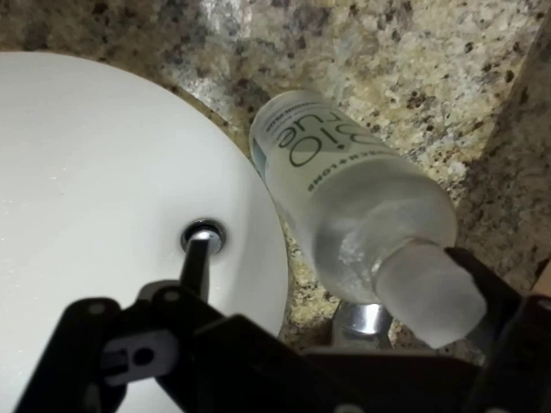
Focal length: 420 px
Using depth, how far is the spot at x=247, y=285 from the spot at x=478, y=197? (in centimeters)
That's roughly 17.8 cm.
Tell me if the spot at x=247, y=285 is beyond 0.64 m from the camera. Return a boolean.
false
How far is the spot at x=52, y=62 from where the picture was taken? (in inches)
About 8.2 in.
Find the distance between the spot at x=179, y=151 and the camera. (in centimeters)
About 25.4 cm.
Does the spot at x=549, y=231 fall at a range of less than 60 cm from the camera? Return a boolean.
true
